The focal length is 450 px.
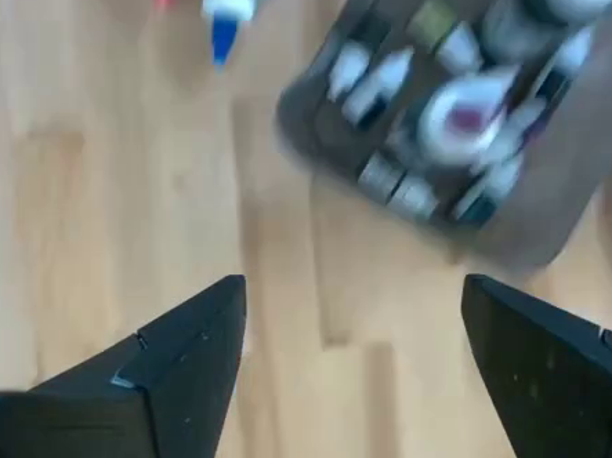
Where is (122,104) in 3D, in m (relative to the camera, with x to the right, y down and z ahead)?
(-0.108, -0.074, 0.268)

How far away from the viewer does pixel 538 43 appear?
24.4 centimetres

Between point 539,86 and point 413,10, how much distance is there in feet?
0.273

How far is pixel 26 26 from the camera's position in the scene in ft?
0.868

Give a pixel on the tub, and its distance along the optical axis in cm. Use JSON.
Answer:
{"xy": [489, 101], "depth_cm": 24.6}

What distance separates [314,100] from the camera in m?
0.266

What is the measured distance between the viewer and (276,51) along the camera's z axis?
0.264 metres

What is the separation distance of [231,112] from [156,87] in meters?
0.046

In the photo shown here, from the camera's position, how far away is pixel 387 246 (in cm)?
27.3

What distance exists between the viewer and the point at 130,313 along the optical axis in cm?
27.9

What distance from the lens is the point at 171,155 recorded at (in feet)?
0.887

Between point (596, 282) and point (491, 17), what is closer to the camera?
point (491, 17)

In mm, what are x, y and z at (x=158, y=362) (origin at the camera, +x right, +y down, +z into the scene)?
(-21, 19, 65)

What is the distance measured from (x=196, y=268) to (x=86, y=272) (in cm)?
6.7

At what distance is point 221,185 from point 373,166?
0.298 feet

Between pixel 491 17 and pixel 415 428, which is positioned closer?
pixel 491 17

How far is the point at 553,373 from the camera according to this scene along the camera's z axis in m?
0.076
